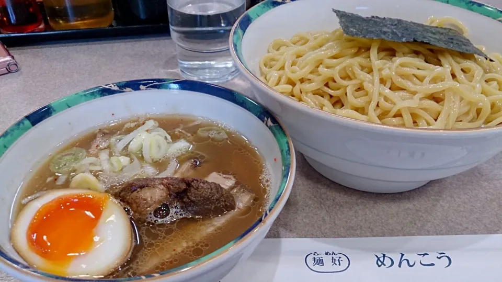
- Depth estimate for the nori seaweed sheet at (405, 32), please.
- 26.0 centimeters
- How far back from the lens is the braised meat chunk at (175, 196)?
- 22.9 centimeters
- What's the camera's distance to the soft boiled egg half at (73, 233)?
- 20.3 centimeters
- Can you tell how far the spot at pixel (287, 76) is from the camera?
- 27.8 centimeters
- Between the nori seaweed sheet at (405, 32) and the braised meat chunk at (175, 196), how far is it?
- 14.7 centimeters
- Compute the depth difference, the spot at pixel (58, 145) minus the spot at pixel (125, 238).
- 4.3 centimeters
- distance from camera to the spot at pixel (259, 192)?
- 23.5 centimeters
- Measure how far the spot at pixel (287, 76) and the soft boiled egg half at (73, 233) are from each other.
- 14.1 centimeters
